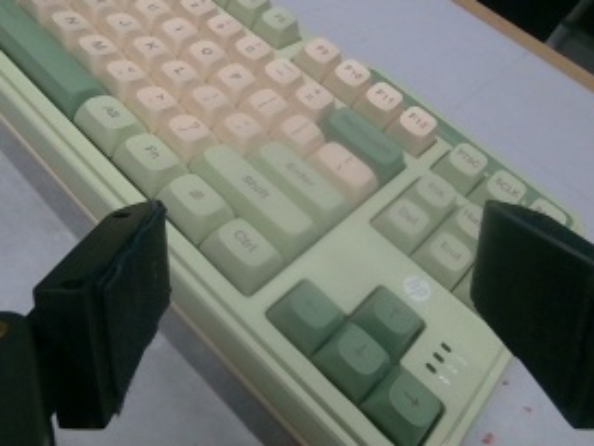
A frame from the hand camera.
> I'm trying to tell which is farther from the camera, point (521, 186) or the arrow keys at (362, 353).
Point (521, 186) is more distant.
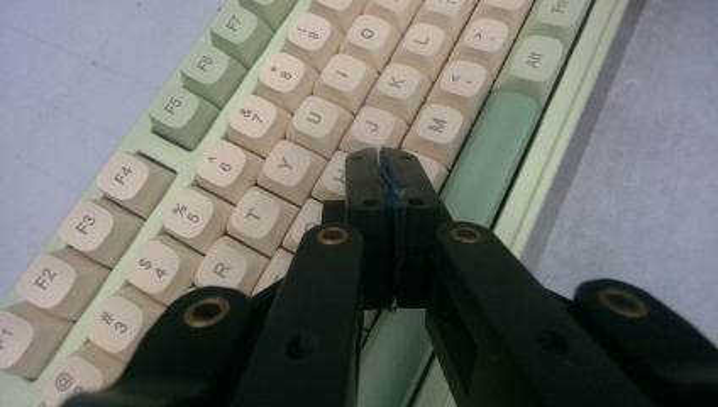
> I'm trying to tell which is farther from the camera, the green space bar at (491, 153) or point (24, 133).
Point (24, 133) is more distant.
